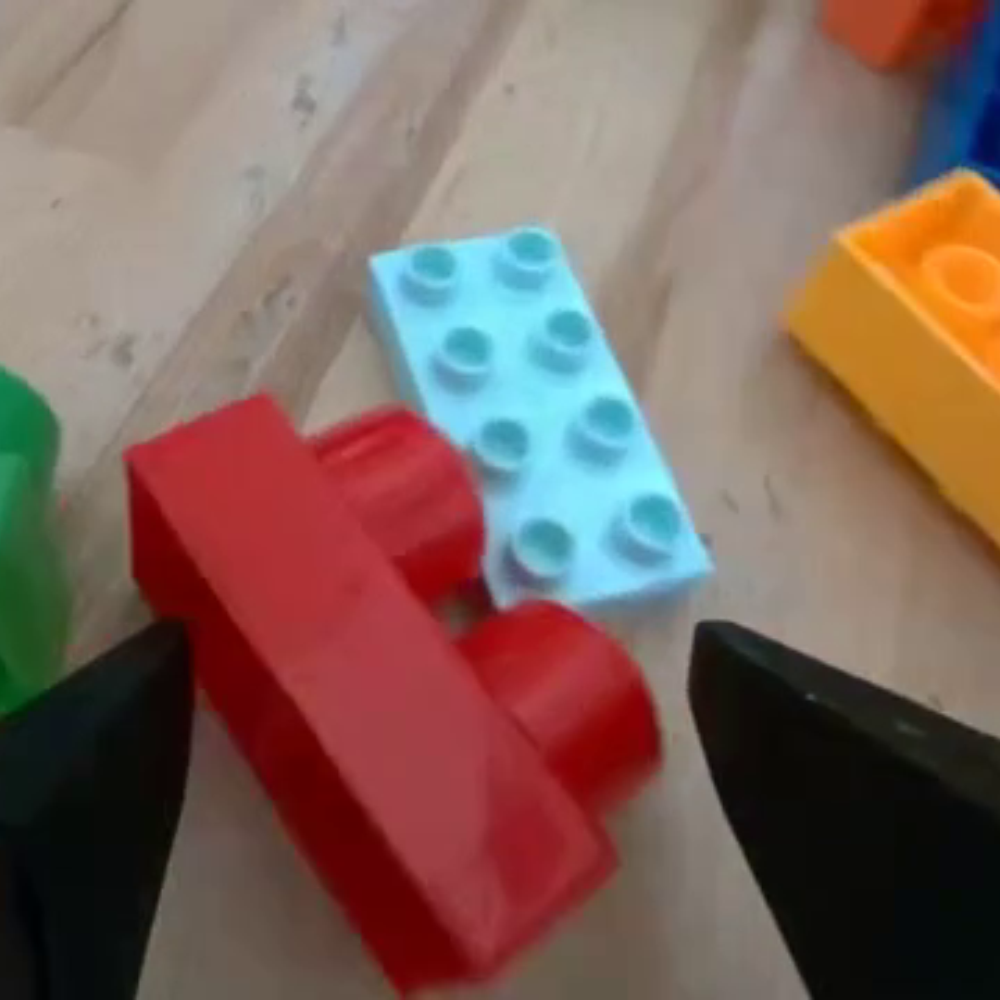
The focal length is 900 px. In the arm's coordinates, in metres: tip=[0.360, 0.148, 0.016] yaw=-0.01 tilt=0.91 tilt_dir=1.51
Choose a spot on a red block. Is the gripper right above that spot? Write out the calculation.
Red block: pixel (376, 698)
Spot straight below the gripper: (458, 658)
Offset right in the image: about -0.011 m
Offset up in the image: about -0.009 m
Image right, in the arm's axes = (cos(yaw), sin(yaw)) = (cos(-0.01), sin(-0.01)) = (1.000, -0.010)
Image up, in the arm's axes = (-sin(yaw), cos(yaw)) = (0.010, 1.000)
Move = offset right * image right + offset up * image up = -0.011 * (1.000, -0.010) + (-0.009) * (0.010, 1.000) = (-0.011, -0.009) m
Goal = tip + move = (0.360, 0.148) + (-0.011, -0.009) = (0.349, 0.139) m
Length of the move = sqrt((-0.011)^2 + (-0.009)^2) = 0.014 m
Lined up (within 0.02 m)? 0.014 < 0.02, so yes
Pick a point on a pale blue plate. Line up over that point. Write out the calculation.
Pale blue plate: pixel (543, 418)
Spot straight below the gripper: (458, 658)
Offset right in the image: about 0.015 m
Offset up in the image: about 0.040 m
Image right, in the arm's axes = (cos(yaw), sin(yaw)) = (cos(-0.01), sin(-0.01)) = (1.000, -0.010)
Image up, in the arm's axes = (-sin(yaw), cos(yaw)) = (0.010, 1.000)
Move = offset right * image right + offset up * image up = 0.015 * (1.000, -0.010) + 0.040 * (0.010, 1.000) = (0.015, 0.040) m
Goal = tip + move = (0.360, 0.148) + (0.015, 0.040) = (0.375, 0.188) m
Length of the move = sqrt(0.015^2 + 0.040^2) = 0.043 m
Lined up already (within 0.02 m)? 0.043 >= 0.02, so no
